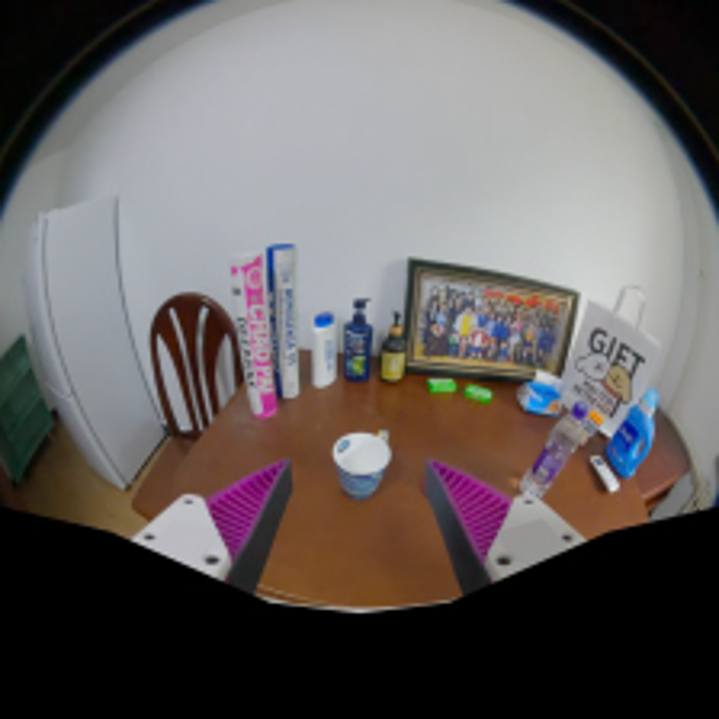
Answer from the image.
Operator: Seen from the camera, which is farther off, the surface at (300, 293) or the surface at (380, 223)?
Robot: The surface at (300, 293)
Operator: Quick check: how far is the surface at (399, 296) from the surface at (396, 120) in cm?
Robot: Approximately 58.2 cm
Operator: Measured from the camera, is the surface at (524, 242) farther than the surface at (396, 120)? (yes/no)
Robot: Yes
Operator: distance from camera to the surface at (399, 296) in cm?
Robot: Approximately 87.0 cm
